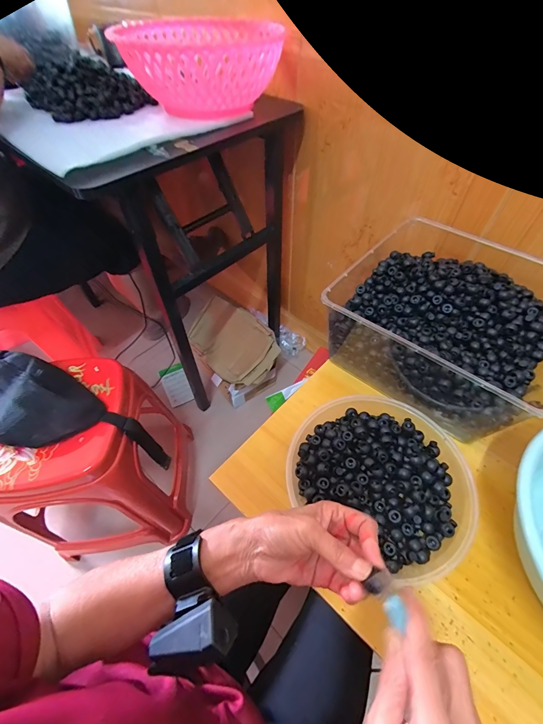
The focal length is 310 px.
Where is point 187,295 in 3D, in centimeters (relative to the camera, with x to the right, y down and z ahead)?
(-36.6, -28.7, 136.4)

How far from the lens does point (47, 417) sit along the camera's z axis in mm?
538

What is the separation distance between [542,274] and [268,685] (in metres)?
0.747

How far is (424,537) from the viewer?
377mm

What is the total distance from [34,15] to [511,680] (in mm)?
1858

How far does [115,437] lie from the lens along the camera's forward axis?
1.808 feet

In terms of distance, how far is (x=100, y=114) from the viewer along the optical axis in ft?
1.990

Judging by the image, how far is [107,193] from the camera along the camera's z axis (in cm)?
49.8

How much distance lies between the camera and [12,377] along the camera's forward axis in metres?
0.537

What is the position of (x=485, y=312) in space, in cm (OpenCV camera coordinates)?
(33.0, -7.7, 48.3)

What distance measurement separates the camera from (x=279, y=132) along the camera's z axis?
2.243ft

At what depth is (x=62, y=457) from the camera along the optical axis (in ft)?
1.719

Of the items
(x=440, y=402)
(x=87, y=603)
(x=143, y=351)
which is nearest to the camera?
(x=87, y=603)

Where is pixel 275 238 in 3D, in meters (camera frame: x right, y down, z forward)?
(0.010, -0.332, 0.842)

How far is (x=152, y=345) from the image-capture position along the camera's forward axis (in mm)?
1180

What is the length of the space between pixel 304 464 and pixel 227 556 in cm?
17.3

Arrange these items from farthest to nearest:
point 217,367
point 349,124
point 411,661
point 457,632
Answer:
1. point 217,367
2. point 349,124
3. point 457,632
4. point 411,661

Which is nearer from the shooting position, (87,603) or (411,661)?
(411,661)

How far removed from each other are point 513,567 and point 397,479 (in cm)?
15.3

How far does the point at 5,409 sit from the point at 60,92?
2.154 feet

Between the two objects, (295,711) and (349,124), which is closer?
(295,711)

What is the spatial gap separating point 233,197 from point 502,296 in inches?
23.48

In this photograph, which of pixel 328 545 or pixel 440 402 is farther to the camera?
pixel 440 402
